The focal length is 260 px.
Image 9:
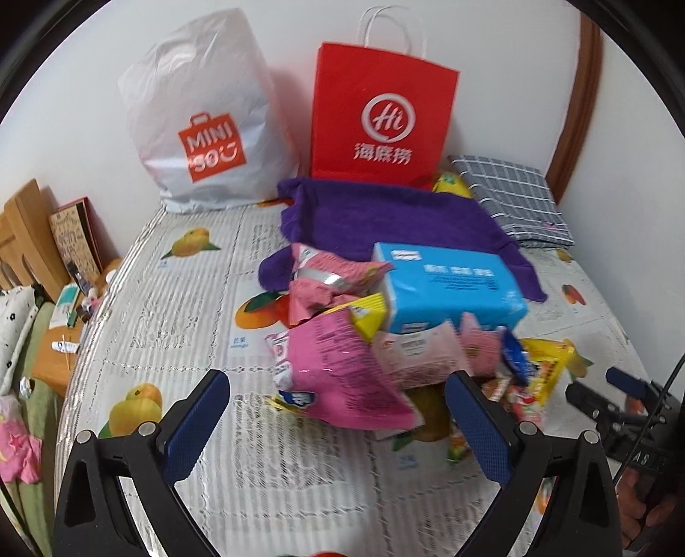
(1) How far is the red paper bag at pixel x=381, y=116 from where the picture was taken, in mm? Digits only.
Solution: 335
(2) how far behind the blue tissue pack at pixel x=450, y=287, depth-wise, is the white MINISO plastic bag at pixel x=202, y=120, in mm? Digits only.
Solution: 50
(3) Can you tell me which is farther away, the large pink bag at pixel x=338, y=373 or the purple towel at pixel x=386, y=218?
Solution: purple towel
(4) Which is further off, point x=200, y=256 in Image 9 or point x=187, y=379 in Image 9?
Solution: point x=200, y=256 in Image 9
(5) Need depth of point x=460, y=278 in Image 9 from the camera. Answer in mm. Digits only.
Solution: 225
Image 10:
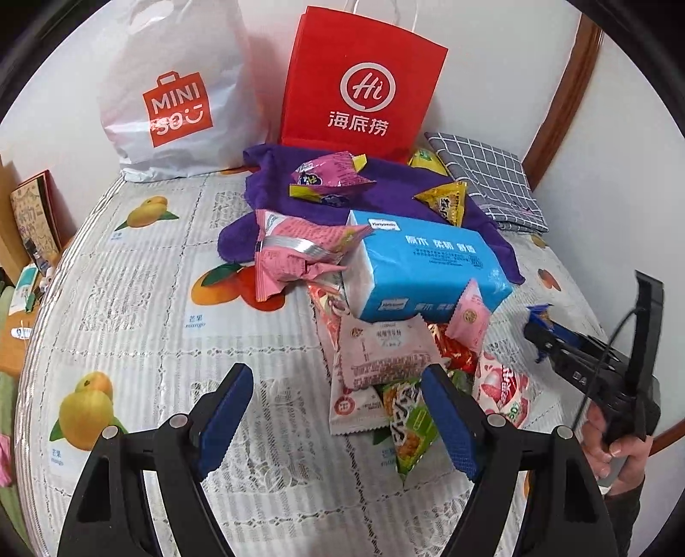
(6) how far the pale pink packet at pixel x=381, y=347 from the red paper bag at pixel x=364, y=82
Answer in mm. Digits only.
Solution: 366
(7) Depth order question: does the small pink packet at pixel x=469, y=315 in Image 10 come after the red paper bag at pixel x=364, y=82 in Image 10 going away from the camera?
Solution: no
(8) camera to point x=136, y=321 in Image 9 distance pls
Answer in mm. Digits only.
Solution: 222
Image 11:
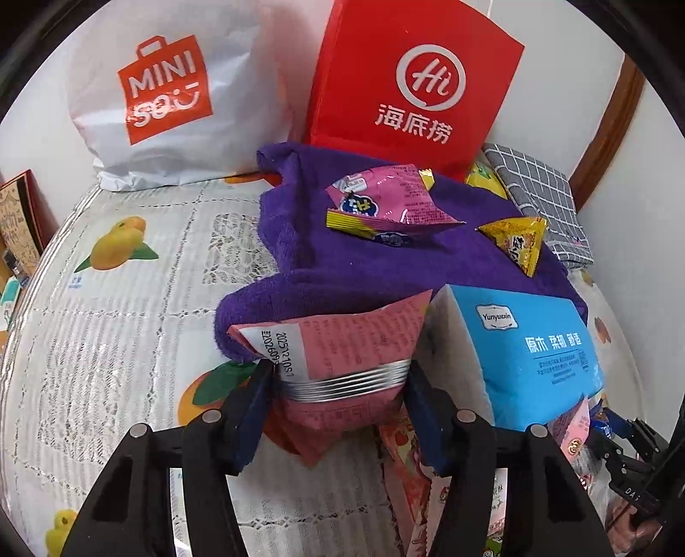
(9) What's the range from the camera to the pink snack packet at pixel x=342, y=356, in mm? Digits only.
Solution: 98
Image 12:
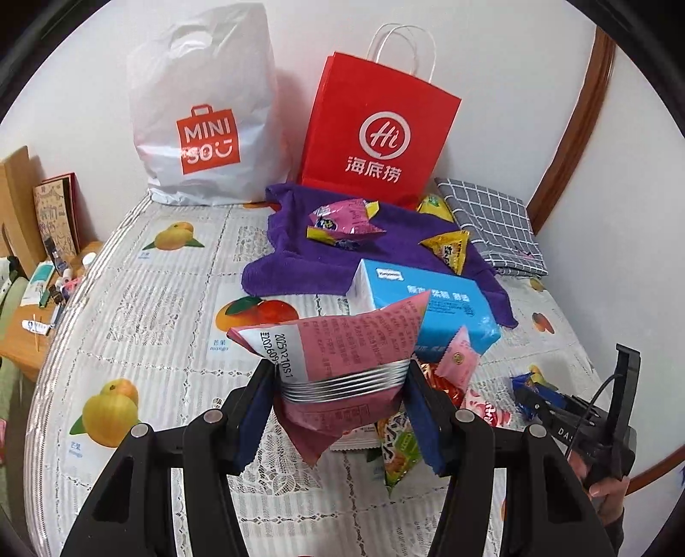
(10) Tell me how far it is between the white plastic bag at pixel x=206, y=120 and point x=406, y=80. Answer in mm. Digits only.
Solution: 300
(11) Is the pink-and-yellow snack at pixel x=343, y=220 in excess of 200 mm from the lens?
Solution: yes
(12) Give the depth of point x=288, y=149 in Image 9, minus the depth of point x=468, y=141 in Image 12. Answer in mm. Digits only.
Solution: -109
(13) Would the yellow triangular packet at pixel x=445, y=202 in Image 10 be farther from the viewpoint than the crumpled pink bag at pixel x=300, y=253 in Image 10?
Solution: yes
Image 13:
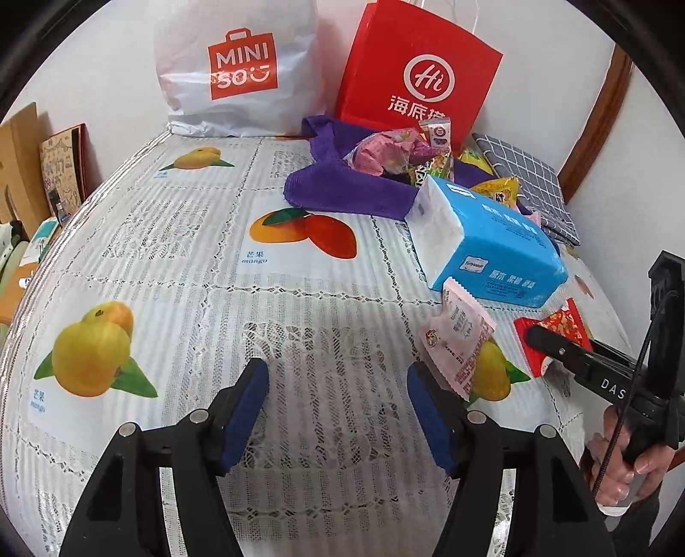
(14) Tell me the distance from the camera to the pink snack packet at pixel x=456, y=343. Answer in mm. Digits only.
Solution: 143
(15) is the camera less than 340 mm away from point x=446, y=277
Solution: yes
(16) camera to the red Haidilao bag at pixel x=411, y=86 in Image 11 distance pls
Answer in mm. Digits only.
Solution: 207
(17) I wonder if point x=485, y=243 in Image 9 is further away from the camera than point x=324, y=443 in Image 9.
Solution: yes
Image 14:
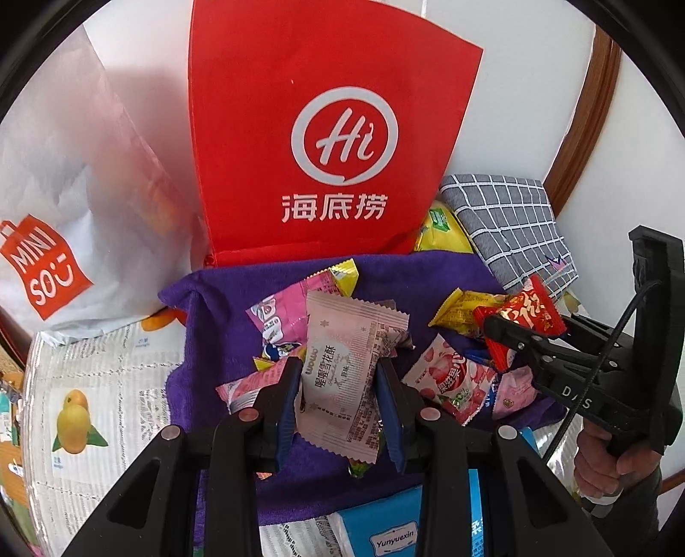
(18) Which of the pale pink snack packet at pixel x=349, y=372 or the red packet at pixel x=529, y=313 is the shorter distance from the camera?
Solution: pale pink snack packet
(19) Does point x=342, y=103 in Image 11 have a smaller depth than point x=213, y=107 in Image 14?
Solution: no
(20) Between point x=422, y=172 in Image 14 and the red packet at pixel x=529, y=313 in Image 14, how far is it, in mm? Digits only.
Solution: 155
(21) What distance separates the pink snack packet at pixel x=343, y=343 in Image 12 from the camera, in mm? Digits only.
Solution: 98
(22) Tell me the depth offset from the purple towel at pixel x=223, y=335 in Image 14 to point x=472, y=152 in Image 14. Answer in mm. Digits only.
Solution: 123
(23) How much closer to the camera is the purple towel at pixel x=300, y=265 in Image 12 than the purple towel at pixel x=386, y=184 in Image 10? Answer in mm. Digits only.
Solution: 132
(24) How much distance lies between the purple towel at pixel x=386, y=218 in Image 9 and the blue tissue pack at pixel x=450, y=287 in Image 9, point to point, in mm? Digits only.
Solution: 215
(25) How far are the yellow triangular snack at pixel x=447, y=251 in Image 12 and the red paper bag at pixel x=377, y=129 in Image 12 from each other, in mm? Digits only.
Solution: 228
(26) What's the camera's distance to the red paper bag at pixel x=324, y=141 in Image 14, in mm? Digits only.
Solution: 170
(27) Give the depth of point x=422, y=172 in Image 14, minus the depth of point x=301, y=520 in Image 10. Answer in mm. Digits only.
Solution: 102
